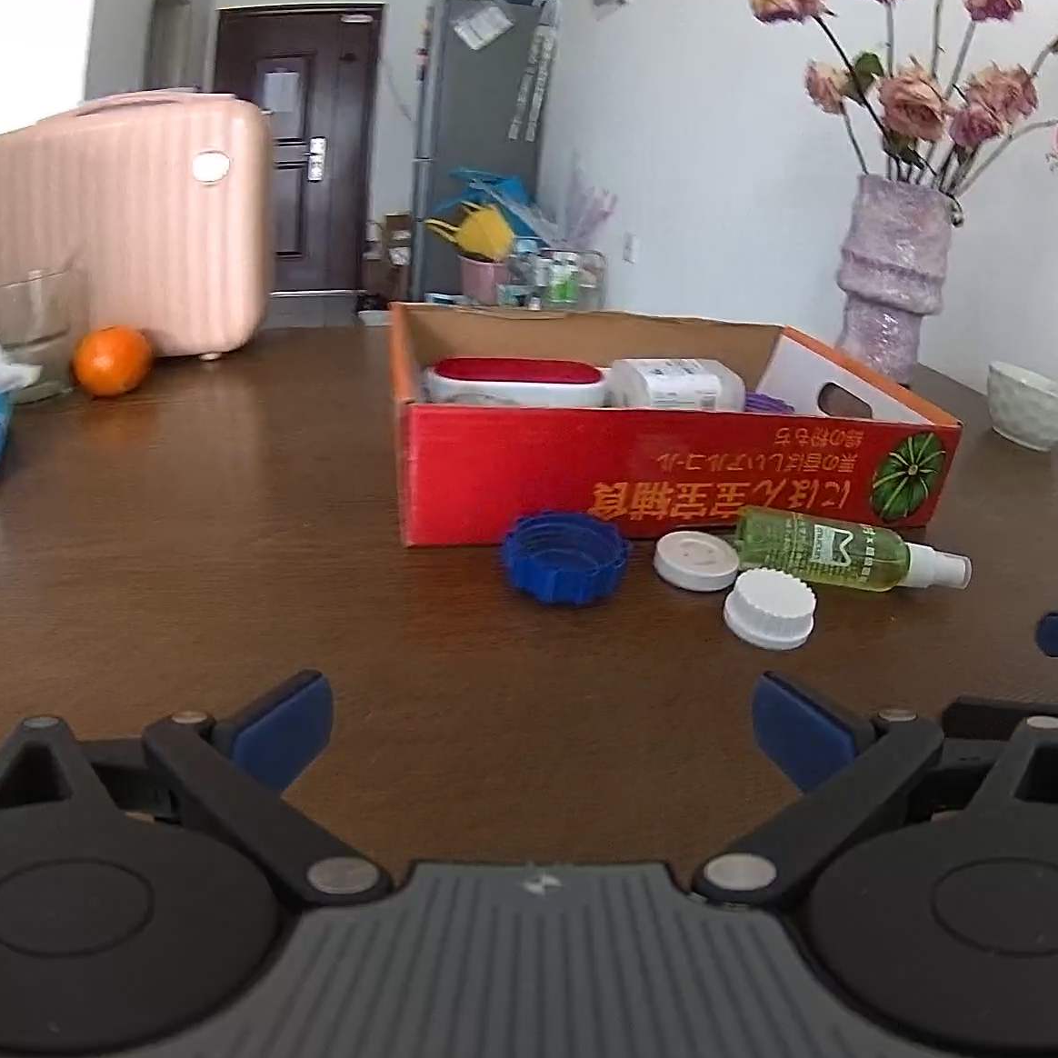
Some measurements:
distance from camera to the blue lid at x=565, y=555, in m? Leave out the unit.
0.298
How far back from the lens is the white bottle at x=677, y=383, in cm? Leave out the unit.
45.3
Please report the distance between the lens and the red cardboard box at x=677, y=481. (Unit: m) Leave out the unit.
0.324
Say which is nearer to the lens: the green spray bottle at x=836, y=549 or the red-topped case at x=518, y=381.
green spray bottle
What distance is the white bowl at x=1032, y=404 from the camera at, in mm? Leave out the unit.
555
